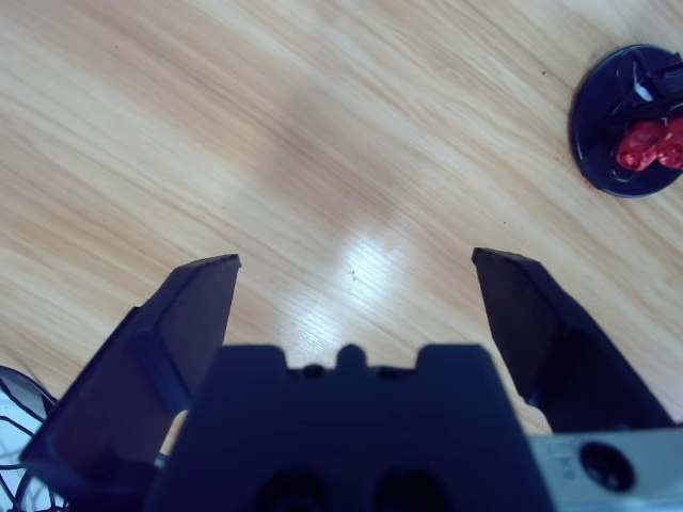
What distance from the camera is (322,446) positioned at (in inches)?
1.67

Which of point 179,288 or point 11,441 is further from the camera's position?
point 11,441

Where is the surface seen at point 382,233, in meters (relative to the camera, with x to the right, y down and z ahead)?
(0.025, -0.030, 0.248)

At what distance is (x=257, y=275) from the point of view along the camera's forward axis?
0.822 ft

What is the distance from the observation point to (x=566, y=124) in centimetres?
23.7

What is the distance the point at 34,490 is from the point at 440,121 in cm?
47.7

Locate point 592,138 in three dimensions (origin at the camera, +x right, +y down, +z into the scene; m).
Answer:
(0.181, -0.099, 0.233)

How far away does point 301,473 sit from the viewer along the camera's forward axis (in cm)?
4.0

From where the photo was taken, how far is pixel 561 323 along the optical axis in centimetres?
7.5

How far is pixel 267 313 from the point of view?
0.846 feet

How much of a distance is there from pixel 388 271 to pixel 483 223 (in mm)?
84

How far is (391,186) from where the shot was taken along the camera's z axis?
24.1cm

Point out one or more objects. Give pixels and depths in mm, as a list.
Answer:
- capsule holder [631, 122]: 215 mm

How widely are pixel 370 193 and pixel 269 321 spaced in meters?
0.131

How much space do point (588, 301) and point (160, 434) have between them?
0.315 m

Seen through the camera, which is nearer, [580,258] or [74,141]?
[74,141]

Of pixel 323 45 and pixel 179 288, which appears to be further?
pixel 323 45

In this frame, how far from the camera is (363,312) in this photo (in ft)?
0.858
